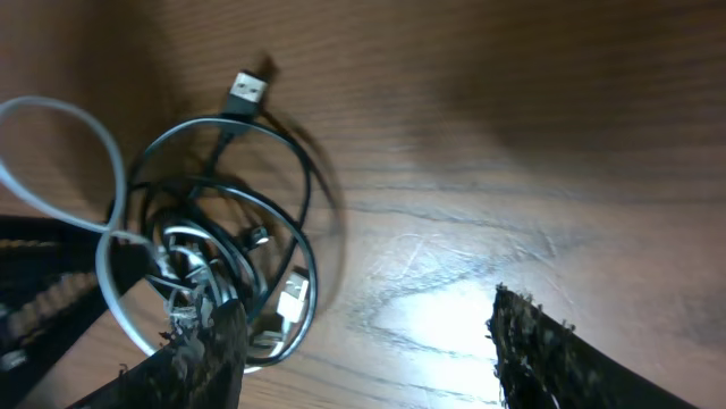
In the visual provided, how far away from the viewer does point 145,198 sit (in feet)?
0.73

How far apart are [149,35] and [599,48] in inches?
8.71

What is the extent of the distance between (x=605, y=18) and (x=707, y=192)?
0.07 m

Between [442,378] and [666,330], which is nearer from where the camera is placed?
[666,330]

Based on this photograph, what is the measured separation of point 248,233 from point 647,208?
0.18m

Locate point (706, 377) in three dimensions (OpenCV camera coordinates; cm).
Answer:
(12.7, 6.4, 13.4)

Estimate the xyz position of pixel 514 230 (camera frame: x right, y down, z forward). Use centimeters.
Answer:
(6.3, 1.1, 15.0)

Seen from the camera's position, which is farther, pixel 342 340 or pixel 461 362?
pixel 342 340

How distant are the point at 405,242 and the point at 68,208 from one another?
25.0 cm

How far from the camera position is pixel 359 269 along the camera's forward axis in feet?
0.59

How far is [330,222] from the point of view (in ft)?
0.60

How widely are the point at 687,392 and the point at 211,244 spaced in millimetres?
223

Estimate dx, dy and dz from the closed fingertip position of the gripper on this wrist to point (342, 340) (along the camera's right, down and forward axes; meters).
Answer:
(-0.009, 0.037, 0.098)

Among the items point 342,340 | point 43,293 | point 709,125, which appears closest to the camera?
point 709,125

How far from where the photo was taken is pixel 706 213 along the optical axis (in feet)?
0.41

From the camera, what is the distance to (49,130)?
256mm

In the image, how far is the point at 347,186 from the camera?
0.17 m

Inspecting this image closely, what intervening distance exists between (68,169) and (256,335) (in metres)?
0.18

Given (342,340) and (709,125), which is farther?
(342,340)

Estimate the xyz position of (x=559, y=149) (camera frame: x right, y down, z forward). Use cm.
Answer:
(7.6, -2.0, 13.9)

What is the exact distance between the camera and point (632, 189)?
0.13m

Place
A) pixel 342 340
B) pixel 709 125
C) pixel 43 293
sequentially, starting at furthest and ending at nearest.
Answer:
1. pixel 342 340
2. pixel 43 293
3. pixel 709 125

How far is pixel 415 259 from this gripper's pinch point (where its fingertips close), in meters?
0.08

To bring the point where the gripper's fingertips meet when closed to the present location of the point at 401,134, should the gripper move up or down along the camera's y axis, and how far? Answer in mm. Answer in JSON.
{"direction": "up", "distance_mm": 65}

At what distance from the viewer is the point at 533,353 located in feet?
0.23

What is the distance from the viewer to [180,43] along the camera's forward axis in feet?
0.65

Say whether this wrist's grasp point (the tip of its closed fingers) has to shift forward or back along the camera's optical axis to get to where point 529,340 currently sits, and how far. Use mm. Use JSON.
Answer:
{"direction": "back", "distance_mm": 21}
